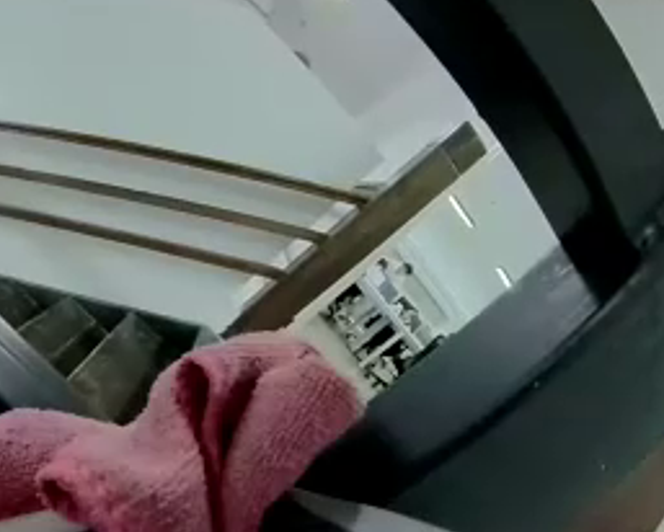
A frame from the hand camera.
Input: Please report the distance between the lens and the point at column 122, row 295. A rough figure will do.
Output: The point at column 122, row 295 is at a depth of 52 in.
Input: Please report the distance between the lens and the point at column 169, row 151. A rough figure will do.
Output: The point at column 169, row 151 is at a depth of 50 in.
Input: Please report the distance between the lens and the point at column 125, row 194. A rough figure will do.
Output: The point at column 125, row 194 is at a depth of 50 in.
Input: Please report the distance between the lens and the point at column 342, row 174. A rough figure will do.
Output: The point at column 342, row 174 is at a depth of 56 in.
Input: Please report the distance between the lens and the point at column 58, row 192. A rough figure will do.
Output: The point at column 58, row 192 is at a depth of 48 in.
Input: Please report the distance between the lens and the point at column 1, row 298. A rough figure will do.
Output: The point at column 1, row 298 is at a depth of 41 in.
